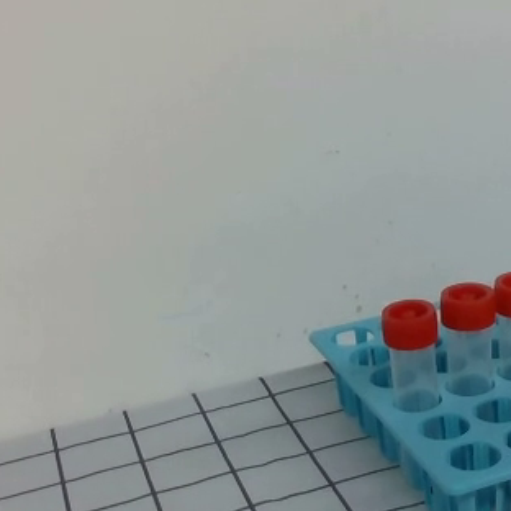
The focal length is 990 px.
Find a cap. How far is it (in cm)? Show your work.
Location: (408, 320)
Endpoints: (382, 325), (436, 325)
Apparent size = 436 - 382 = 54 px
Physical size ~ 2.8 cm
Distance = focal length * physical size / apparent size = 990 * 2.8 / 54 = 51.3 cm
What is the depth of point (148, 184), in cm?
62.8
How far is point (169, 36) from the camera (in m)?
0.60
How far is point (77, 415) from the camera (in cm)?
67.0
